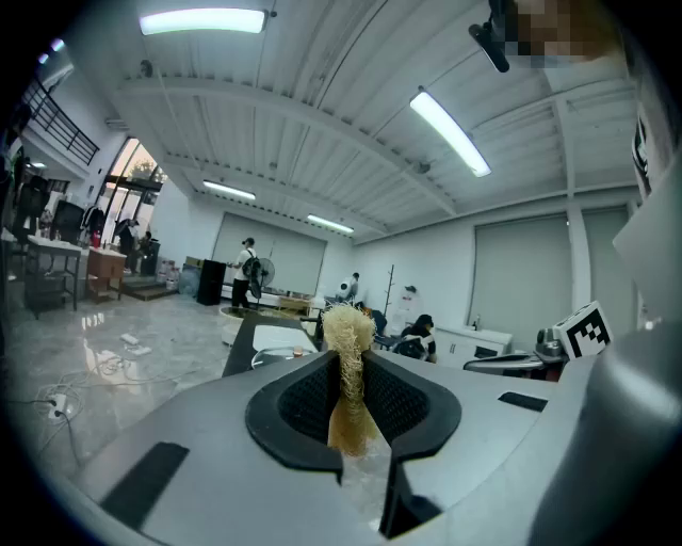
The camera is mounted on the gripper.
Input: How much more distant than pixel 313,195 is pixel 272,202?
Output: 0.56 metres
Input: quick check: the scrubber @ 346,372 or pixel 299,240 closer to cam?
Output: the scrubber @ 346,372
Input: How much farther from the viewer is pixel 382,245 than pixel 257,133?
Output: 2.77 metres
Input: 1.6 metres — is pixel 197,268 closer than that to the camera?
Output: no
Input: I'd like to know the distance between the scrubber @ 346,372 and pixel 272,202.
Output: 4.75 metres
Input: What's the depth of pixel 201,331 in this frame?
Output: 1.89 metres
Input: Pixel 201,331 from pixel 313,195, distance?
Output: 3.33 metres
